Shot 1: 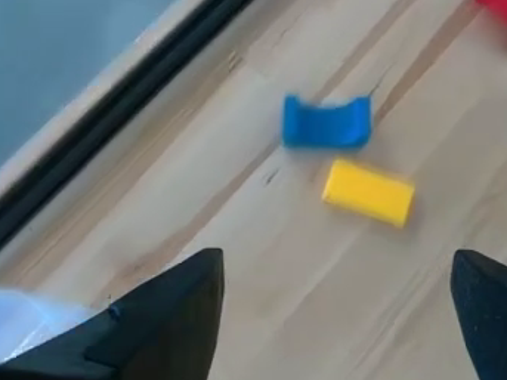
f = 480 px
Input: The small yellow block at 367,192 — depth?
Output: about 340mm
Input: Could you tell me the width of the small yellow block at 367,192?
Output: about 35mm
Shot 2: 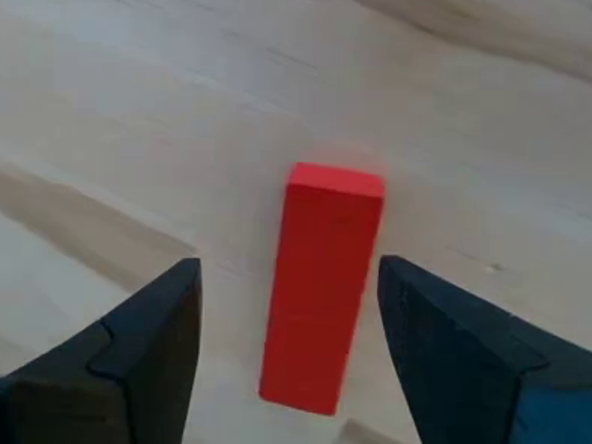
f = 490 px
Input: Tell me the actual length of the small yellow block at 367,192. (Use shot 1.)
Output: about 64mm
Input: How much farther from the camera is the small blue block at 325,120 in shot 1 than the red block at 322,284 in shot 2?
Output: 221mm
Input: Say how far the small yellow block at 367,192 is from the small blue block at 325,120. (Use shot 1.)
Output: about 62mm
